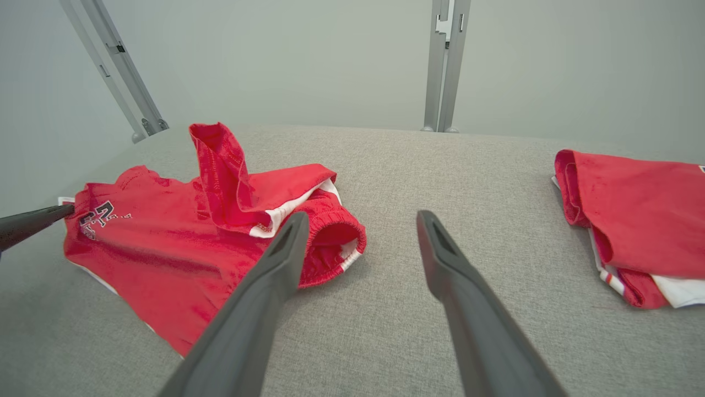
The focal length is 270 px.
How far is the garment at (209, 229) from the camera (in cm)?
27.3
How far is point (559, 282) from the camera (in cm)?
22.4
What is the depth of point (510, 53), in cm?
59.6
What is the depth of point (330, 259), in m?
0.237
